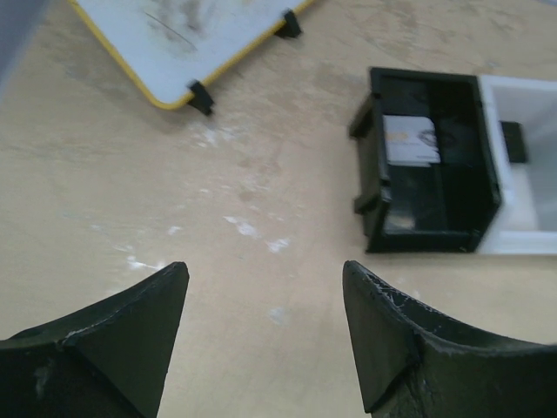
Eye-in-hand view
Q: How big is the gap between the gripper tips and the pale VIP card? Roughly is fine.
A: around 32 centimeters
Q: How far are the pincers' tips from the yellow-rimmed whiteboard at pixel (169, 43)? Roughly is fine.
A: around 29 centimeters
